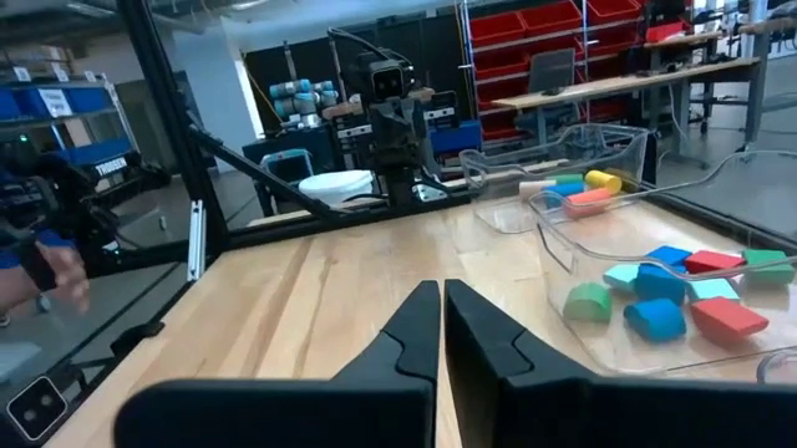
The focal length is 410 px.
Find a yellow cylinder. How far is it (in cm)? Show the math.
Pixel: (599, 179)
Edge pixels: (585, 176), (620, 186)
Size in pixels = sqrt((620 - 585)^2 + (186 - 176)^2) = 36 px
True size ≈ 5.7 cm
Depth = focal length * true size / size in pixels = 410 * 5.7 / 36 = 64.9 cm
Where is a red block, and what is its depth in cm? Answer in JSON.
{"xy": [726, 321], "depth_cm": 30.7}
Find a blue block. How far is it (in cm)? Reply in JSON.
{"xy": [656, 285], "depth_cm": 36.7}
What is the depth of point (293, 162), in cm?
253.0
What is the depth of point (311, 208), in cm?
75.3
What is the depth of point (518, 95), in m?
3.736
